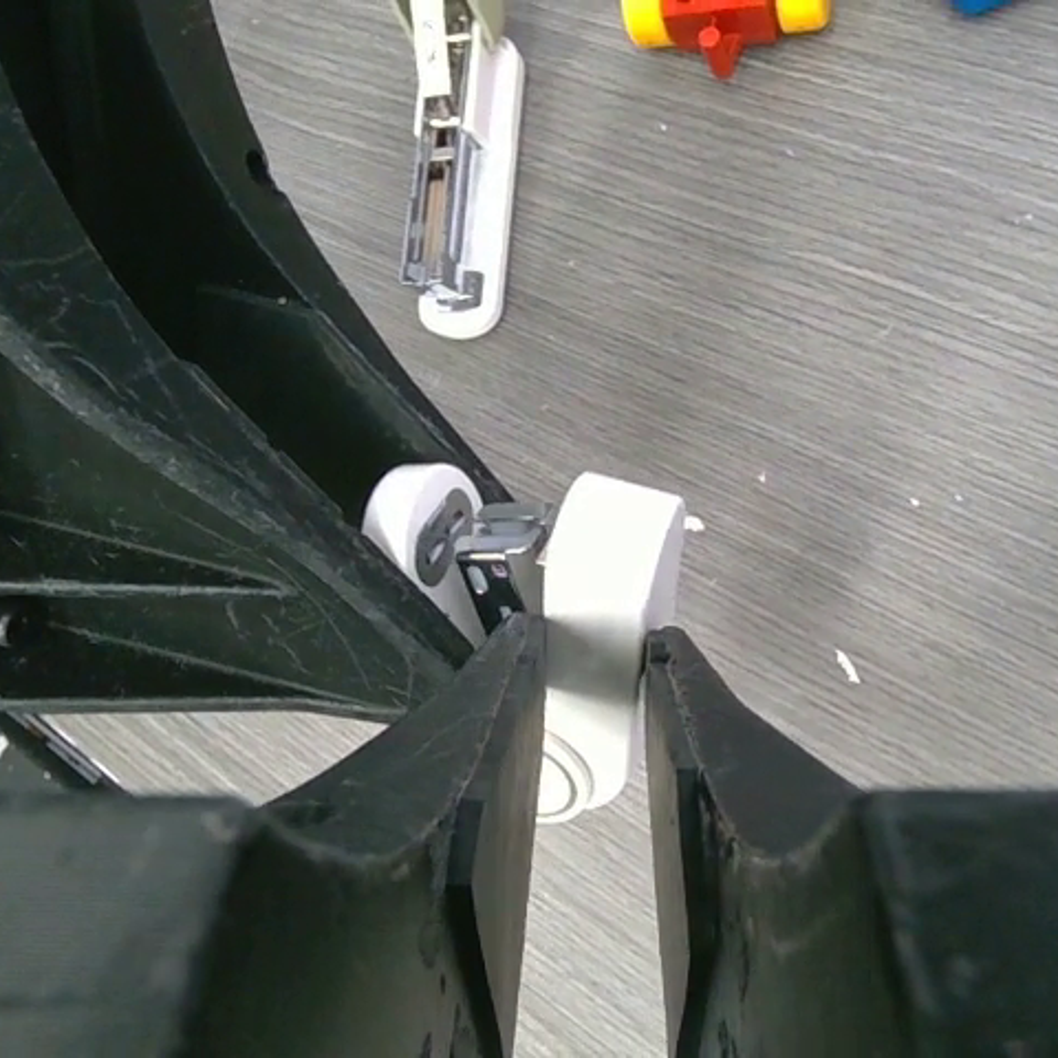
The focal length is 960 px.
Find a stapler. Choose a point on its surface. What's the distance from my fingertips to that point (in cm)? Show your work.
Where the fingertips would meet: pixel (592, 640), depth ≈ 14.9 cm
Stapler: pixel (457, 210), depth ≈ 31.2 cm
Ahead = object depth − fingertip depth = 31.2 − 14.9 = 16.3 cm
Right of the fingertips ≈ -4.8 cm
Down from the fingertips ≈ -12.2 cm
Total distance = √(ahead² + right² + down²) = √(16.3² + (-4.8)² + (-12.2)²) = 20.9 cm
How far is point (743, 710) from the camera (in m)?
0.11
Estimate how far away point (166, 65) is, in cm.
13.1
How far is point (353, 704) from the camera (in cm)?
15.3
